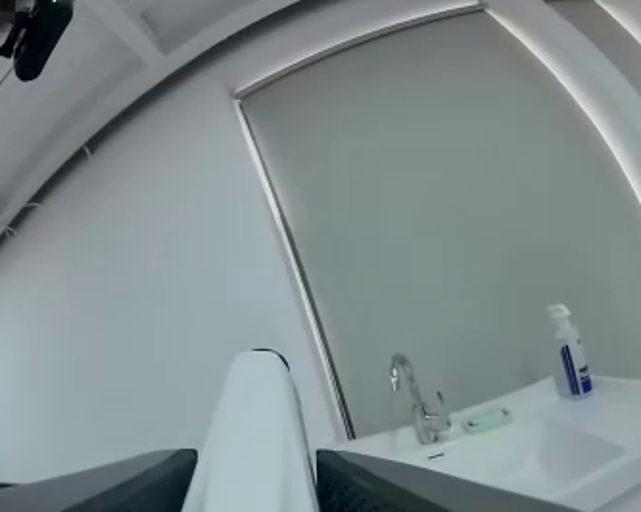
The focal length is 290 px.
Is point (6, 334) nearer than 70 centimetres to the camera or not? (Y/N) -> N
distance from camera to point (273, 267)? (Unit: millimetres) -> 1002 millimetres
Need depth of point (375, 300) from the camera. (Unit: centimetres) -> 105.6 centimetres
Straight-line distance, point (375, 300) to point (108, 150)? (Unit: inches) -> 66.7 inches
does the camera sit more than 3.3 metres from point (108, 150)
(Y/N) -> N
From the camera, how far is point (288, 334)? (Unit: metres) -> 0.916 metres
